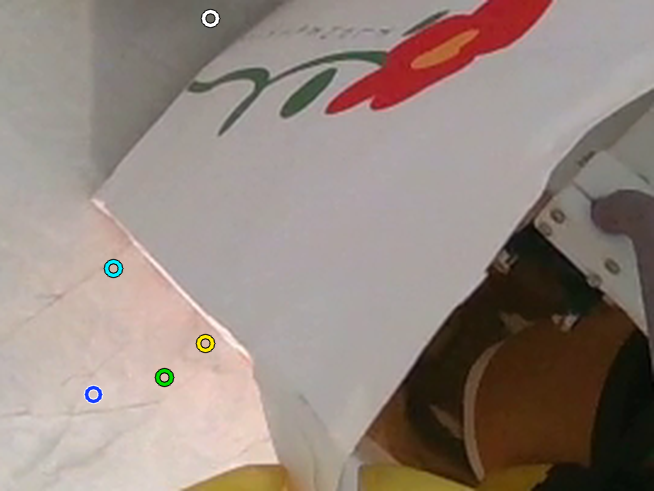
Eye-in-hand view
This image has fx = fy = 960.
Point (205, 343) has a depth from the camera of 0.349 m.
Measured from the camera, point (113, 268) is 0.336 m away.
